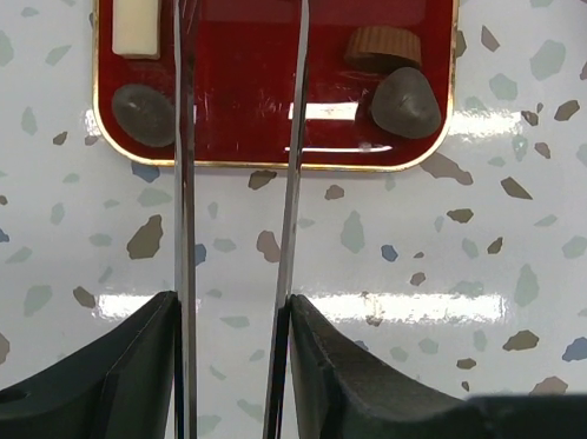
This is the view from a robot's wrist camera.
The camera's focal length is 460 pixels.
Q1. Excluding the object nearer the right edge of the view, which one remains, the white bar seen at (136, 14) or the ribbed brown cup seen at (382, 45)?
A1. the white bar

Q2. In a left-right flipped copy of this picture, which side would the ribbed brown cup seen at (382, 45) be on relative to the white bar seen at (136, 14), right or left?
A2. left

